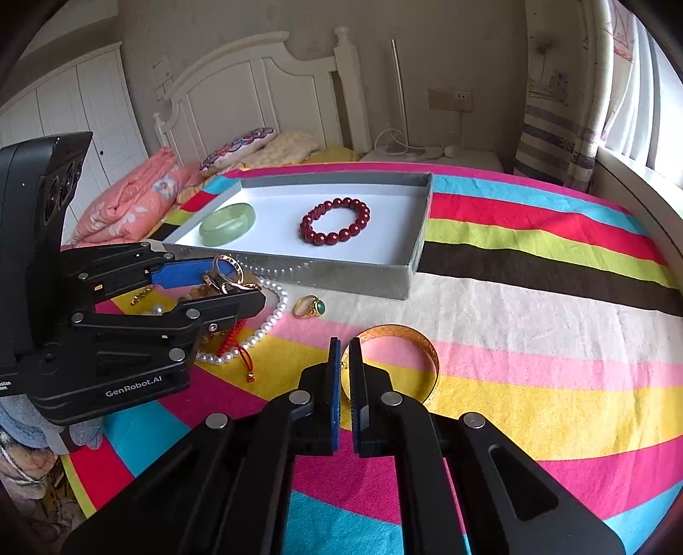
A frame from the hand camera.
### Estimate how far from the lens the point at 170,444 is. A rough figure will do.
12 cm

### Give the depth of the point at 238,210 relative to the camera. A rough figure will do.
32 cm

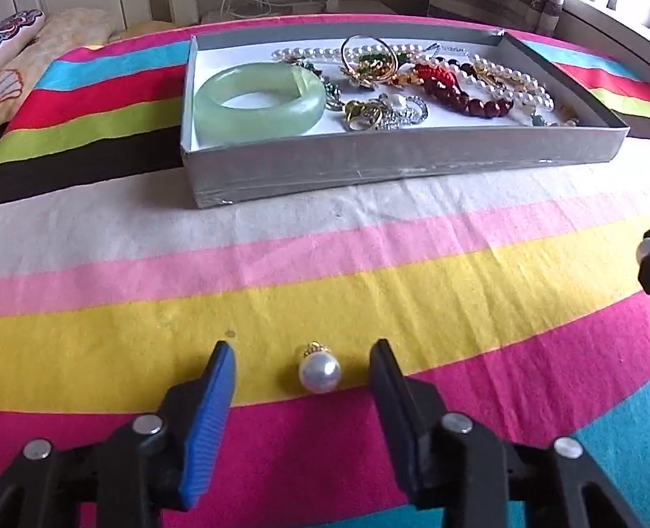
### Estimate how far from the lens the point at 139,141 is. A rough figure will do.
21 cm

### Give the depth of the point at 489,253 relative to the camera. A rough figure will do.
16 cm

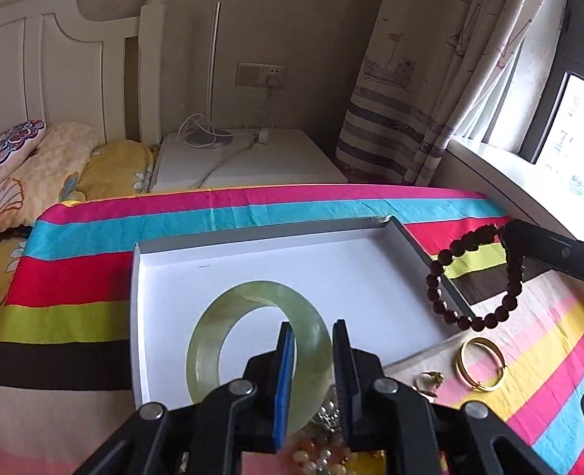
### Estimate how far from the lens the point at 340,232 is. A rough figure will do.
33 cm

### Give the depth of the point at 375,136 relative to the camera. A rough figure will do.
81 cm

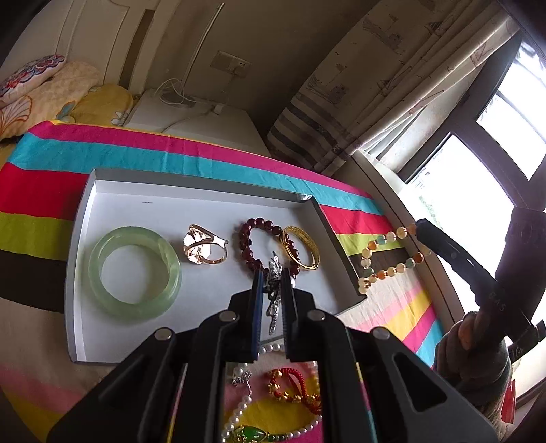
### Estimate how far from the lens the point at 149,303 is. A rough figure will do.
12 cm

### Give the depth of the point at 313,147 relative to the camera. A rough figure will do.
80 cm

